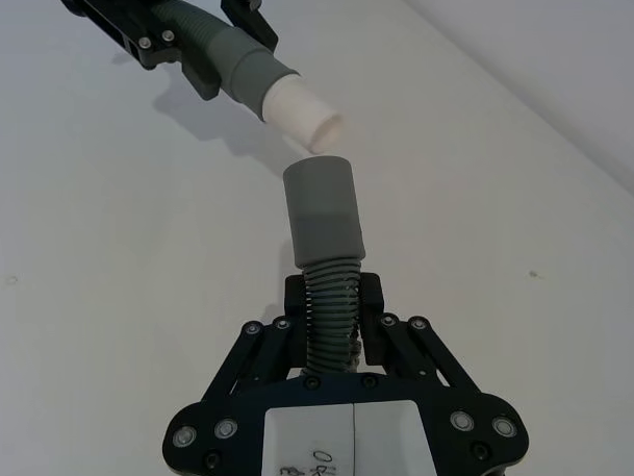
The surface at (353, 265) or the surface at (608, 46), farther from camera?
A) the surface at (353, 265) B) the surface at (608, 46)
B
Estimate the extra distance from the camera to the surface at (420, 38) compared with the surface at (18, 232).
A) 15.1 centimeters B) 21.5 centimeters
A
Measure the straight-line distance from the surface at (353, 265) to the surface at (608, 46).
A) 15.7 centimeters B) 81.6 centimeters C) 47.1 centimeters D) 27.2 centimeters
D
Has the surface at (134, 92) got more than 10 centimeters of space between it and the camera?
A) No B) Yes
B
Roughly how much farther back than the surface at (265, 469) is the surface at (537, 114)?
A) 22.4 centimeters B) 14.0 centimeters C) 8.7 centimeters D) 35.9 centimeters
A
